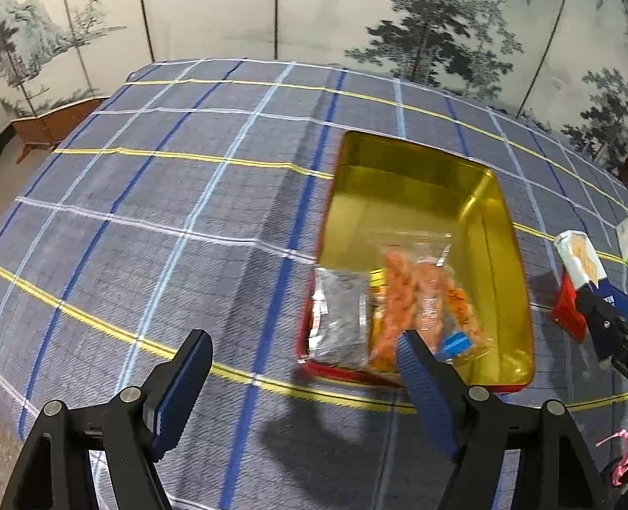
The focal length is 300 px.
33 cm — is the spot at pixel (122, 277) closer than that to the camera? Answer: Yes.
